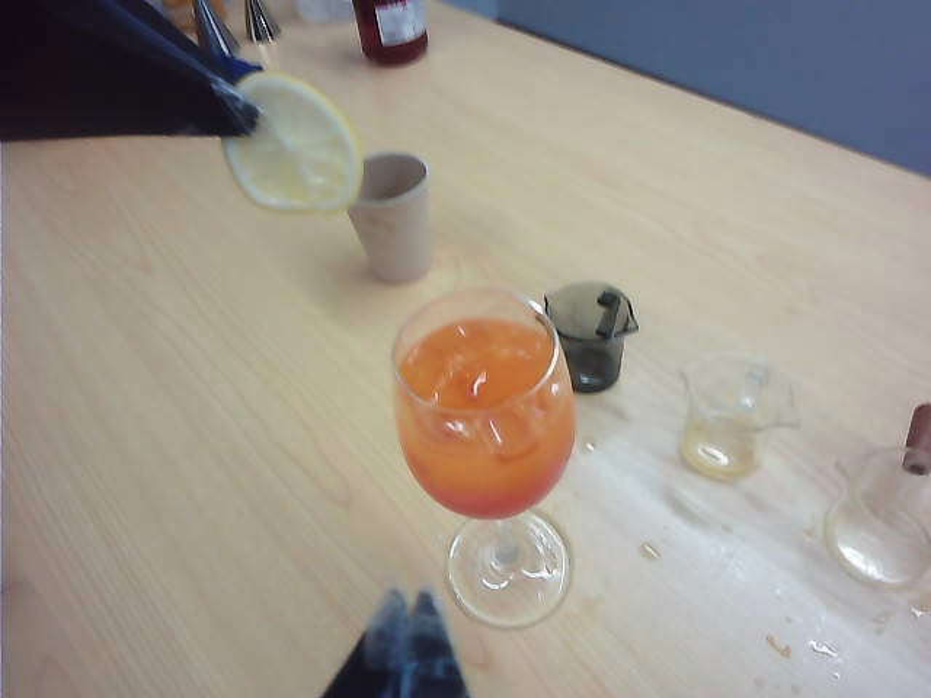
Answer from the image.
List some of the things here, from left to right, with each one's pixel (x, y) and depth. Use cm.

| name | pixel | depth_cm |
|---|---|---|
| grey cup | [389, 217] | 51.6 |
| wine glass | [485, 402] | 26.0 |
| small glass pitcher | [592, 320] | 49.3 |
| small glass pitcher | [733, 399] | 46.3 |
| small glass pitcher | [879, 531] | 38.9 |

